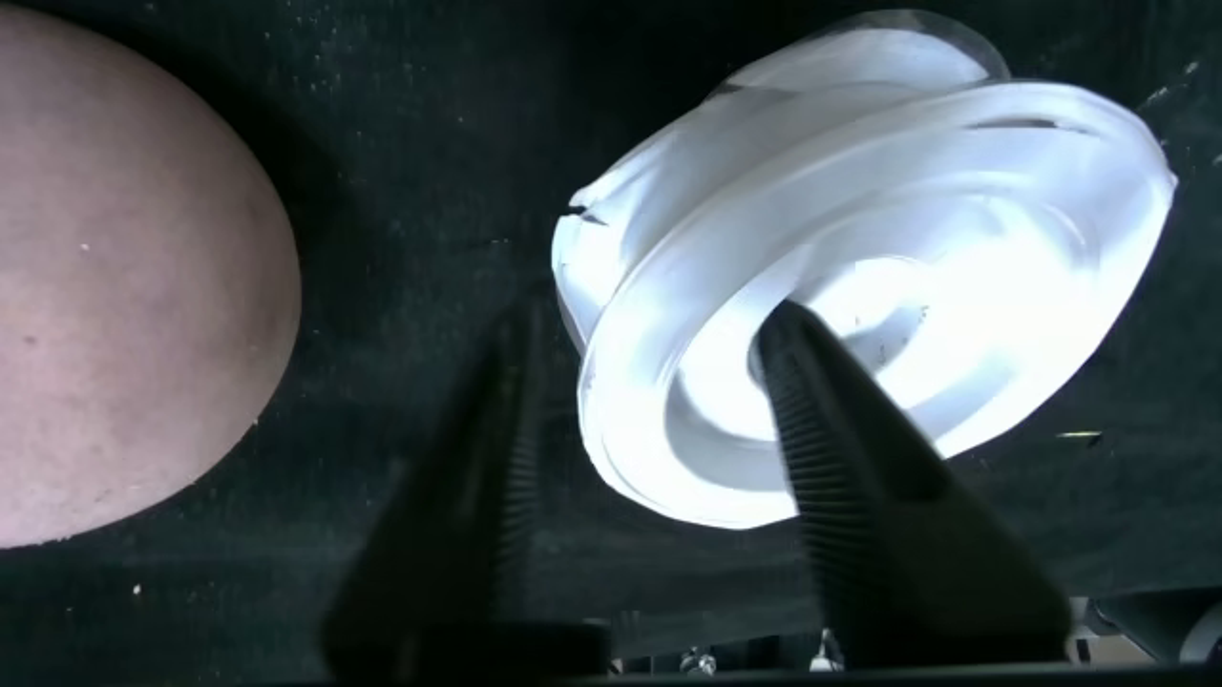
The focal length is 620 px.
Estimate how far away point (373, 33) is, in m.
0.089
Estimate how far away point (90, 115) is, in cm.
6.6
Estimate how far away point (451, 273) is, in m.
0.122
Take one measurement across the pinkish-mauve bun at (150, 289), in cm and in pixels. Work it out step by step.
Actual size ~ 5.7 cm
Endpoints: (150, 62), (150, 506)
Size in the image = 506 - 62 = 444 px
